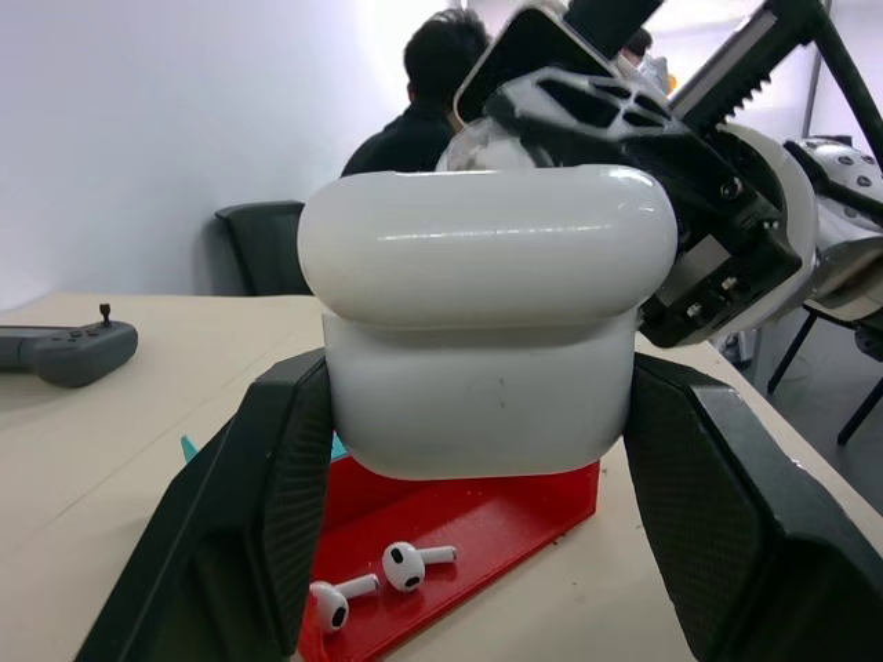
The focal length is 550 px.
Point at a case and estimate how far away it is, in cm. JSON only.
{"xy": [482, 317], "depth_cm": 7.8}
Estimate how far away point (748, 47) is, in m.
0.13
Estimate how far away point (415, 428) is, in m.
0.09
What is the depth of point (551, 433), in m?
0.09
